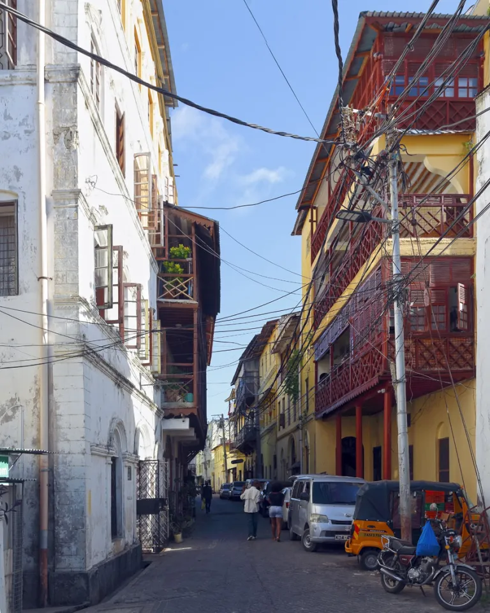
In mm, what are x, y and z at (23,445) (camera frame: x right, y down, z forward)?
(-3385, 2125, 11820)

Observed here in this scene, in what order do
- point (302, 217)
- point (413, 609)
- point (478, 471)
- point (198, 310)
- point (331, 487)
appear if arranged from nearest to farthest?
1. point (413, 609)
2. point (478, 471)
3. point (331, 487)
4. point (198, 310)
5. point (302, 217)

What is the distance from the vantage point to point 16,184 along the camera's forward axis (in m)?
12.4

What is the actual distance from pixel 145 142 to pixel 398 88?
7399mm

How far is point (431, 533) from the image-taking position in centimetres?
1167

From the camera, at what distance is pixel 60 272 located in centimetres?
1240

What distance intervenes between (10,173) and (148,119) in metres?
12.4

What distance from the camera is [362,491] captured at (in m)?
15.4

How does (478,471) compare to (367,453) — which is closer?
(478,471)

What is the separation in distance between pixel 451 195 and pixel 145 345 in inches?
352

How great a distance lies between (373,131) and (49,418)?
13.1 m

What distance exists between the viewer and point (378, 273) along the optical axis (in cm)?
2111

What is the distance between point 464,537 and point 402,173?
7487 mm

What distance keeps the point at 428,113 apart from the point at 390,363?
732 cm

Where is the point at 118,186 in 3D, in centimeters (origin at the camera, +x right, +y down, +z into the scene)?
(-272, -258, 1658)

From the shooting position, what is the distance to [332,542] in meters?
18.6

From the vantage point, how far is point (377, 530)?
49.6 ft

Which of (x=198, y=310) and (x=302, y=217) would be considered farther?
(x=302, y=217)

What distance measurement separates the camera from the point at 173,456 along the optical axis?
32.4 meters

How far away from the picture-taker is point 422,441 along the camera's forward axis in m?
23.6

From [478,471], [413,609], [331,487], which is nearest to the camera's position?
[413,609]

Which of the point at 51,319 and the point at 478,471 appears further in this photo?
the point at 478,471

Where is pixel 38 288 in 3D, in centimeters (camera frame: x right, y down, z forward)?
(-326, -29, 1221)
